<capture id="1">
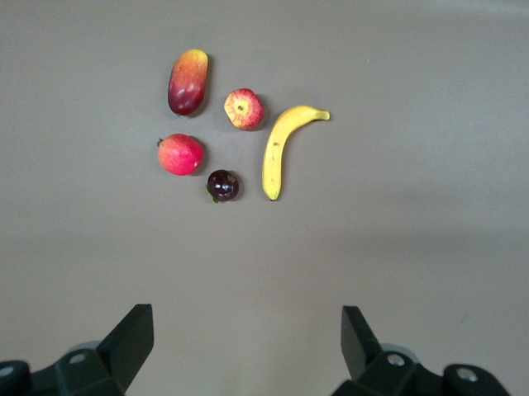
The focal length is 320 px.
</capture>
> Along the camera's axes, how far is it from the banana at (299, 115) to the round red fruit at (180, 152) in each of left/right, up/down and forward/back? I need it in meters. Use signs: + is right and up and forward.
(-0.212, -0.067, 0.000)
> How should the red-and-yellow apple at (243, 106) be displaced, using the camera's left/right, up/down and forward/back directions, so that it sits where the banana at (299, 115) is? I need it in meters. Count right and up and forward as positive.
(0.098, -0.010, 0.021)
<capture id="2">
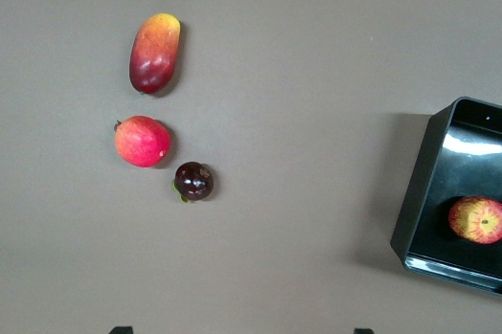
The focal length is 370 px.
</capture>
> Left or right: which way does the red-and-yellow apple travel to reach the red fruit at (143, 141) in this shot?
left
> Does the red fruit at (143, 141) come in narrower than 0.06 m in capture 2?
no
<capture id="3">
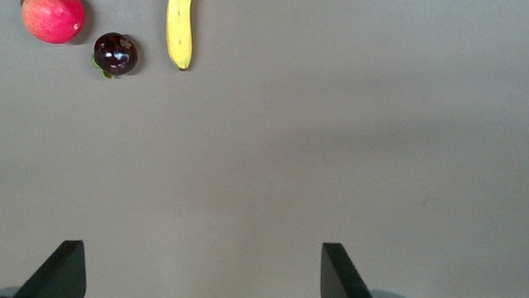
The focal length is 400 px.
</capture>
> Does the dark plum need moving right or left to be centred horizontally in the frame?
right
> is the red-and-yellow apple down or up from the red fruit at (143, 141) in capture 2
down
